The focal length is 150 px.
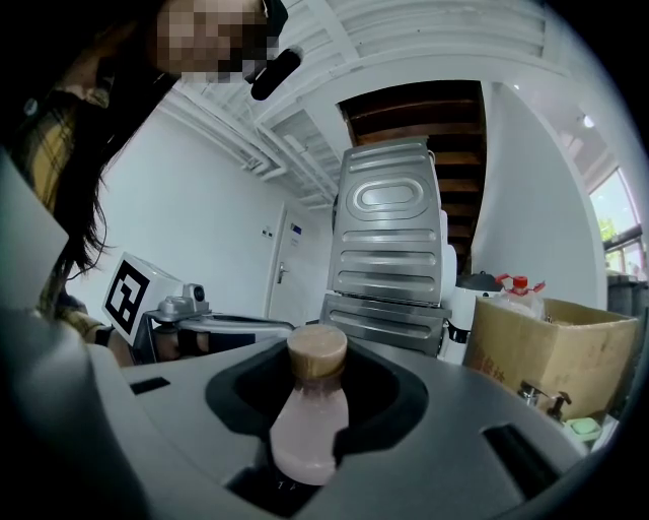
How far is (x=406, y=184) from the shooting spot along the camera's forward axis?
58.7 cm

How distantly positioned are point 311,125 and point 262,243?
5.183ft

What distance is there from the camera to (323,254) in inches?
128.05

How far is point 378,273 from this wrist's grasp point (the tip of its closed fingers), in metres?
0.538

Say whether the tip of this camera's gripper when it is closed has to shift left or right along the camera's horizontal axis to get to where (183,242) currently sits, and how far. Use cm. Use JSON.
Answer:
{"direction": "left", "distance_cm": 136.9}

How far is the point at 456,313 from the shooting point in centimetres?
79.5

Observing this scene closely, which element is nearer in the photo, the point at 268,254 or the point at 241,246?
the point at 241,246

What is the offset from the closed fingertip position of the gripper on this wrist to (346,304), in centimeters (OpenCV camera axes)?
(10.7, 12.7, 52.9)

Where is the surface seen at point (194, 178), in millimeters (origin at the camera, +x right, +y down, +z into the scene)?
(-1347, -878, 1203)

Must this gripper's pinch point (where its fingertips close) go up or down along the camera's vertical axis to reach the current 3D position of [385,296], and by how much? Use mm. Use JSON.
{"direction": "down", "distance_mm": 79}

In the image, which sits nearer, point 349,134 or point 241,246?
point 349,134

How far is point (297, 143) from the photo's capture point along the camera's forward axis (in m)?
1.379

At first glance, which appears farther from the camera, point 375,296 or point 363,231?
point 363,231

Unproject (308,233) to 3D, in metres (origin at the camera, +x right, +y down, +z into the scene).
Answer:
(-0.265, -0.544, 2.836)

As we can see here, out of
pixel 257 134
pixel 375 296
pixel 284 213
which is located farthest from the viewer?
pixel 284 213

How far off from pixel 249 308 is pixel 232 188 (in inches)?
59.98

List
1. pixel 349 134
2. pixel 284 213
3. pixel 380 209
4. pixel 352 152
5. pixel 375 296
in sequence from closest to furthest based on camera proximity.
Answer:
pixel 375 296, pixel 380 209, pixel 352 152, pixel 349 134, pixel 284 213

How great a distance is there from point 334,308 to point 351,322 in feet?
0.322

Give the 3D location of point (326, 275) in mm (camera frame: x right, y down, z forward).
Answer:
(69, 302, 3341)

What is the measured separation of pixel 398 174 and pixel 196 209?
5.880ft

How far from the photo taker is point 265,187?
6.499 ft

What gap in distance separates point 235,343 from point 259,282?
6.709 ft

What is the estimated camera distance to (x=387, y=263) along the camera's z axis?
22.83 inches

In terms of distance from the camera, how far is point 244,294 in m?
1.802

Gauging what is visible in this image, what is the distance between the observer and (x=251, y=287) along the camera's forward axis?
1.887m

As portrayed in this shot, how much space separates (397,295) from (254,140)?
192.2cm

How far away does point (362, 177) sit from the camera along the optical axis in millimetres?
703
